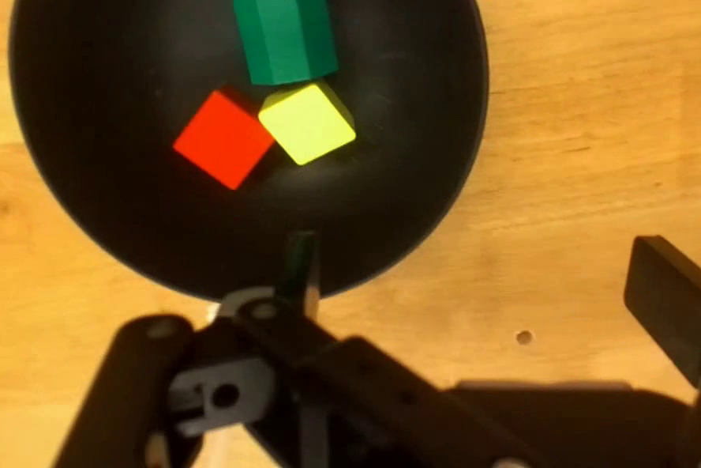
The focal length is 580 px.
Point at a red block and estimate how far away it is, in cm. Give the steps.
Position in the image: (225, 139)
Edges: (194, 114), (257, 164)
Span in the image = sqrt((257 - 194)^2 + (164 - 114)^2) = 80 px
Actual span: about 3.4 cm
Distance from the camera = focal length * actual span / span in the image = 580 * 3.4 / 80 = 24.6 cm
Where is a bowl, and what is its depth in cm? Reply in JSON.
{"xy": [407, 160], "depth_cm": 26.0}
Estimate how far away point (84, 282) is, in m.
0.30
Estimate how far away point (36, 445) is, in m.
0.34
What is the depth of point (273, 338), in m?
0.11
